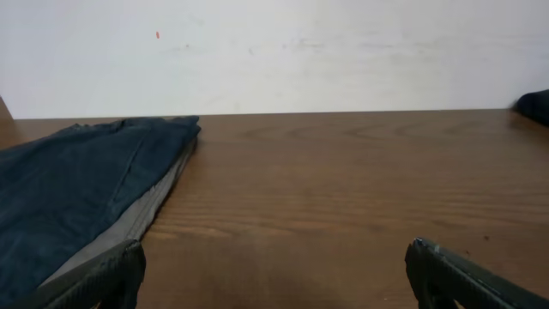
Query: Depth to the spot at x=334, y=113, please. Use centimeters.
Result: The spot at x=334, y=113 is at a depth of 61.4 centimeters.
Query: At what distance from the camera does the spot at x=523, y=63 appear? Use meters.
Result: The spot at x=523, y=63 appears at a camera distance of 0.582 meters.
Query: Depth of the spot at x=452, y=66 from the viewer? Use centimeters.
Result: Along the camera's viewing axis, the spot at x=452, y=66 is 58.2 centimeters out.
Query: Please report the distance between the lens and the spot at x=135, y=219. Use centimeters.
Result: Relative to the camera, the spot at x=135, y=219 sits at a depth of 32.1 centimeters.
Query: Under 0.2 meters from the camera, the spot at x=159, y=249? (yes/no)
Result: No.
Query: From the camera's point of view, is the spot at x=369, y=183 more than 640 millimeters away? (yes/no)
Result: No.
